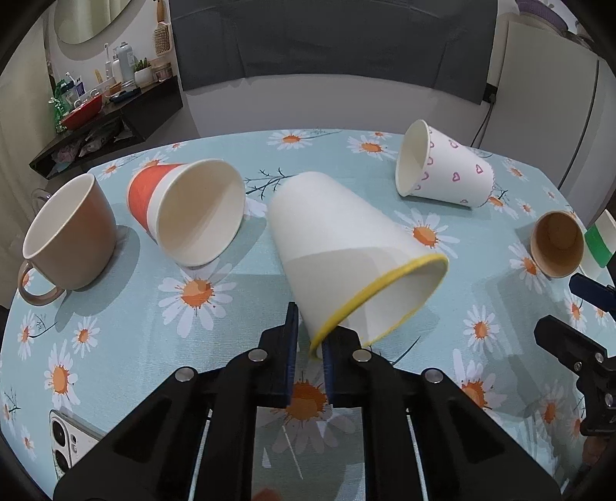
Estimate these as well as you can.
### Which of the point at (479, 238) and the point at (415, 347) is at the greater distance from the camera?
The point at (479, 238).

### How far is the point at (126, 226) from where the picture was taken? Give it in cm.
19.0 cm.

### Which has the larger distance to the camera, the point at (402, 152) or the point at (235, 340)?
The point at (402, 152).

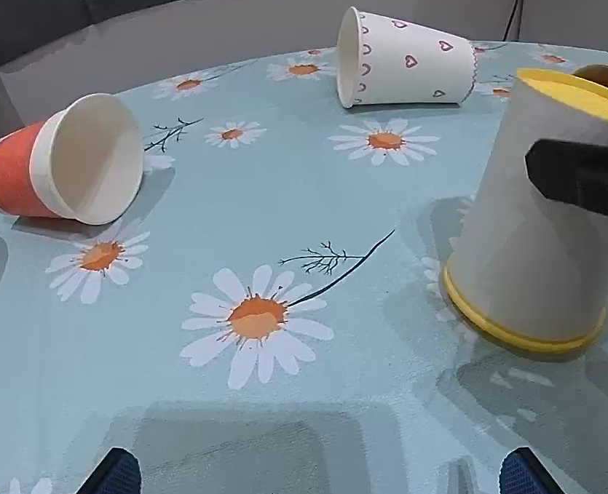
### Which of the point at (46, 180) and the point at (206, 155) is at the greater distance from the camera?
The point at (206, 155).

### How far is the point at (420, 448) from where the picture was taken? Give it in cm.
13.4 cm.

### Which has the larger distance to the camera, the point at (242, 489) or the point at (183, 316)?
The point at (183, 316).

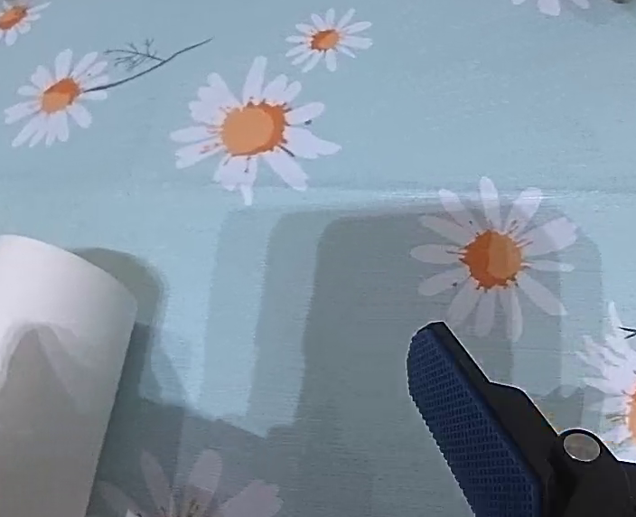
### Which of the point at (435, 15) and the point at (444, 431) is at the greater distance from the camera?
The point at (435, 15).

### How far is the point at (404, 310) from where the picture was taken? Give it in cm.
17.4 cm.

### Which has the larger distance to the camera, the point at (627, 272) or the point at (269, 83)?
The point at (269, 83).

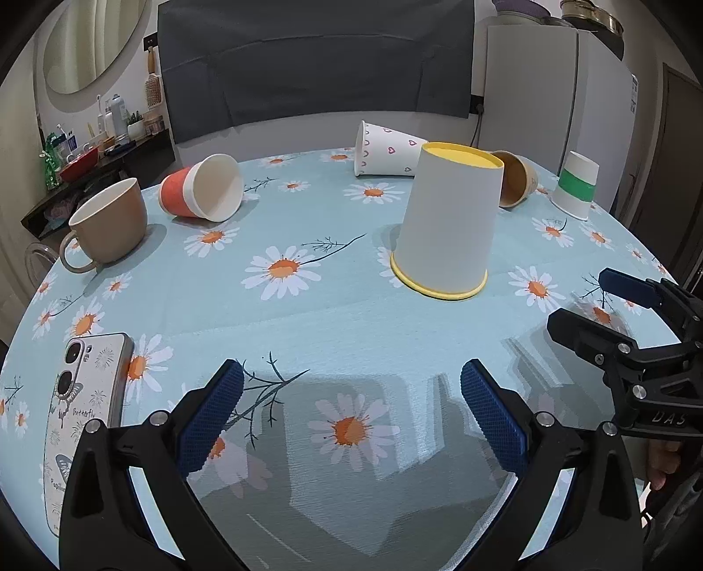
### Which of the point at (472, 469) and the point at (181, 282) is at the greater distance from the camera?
The point at (181, 282).

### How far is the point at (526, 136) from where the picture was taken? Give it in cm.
70.7 cm.

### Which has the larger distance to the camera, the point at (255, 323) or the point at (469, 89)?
The point at (469, 89).

